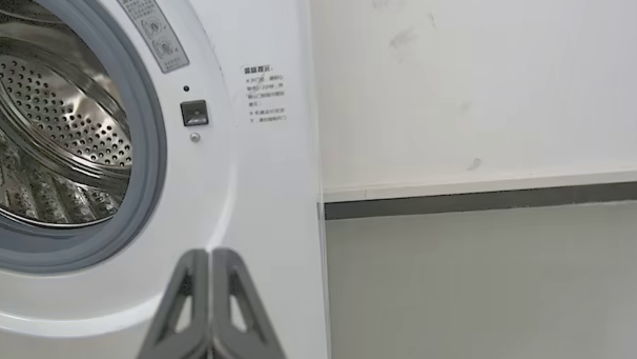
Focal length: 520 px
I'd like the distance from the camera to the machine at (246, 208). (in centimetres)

Depth: 46.5 centimetres.

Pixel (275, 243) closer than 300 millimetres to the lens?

no

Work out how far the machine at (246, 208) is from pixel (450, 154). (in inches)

I get 27.9 inches.

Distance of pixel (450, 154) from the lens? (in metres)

Roughly 1.097 metres from the viewpoint.

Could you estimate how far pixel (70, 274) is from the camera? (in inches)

It's about 20.6 inches away.

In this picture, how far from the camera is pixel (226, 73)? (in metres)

Close to 0.407 metres.

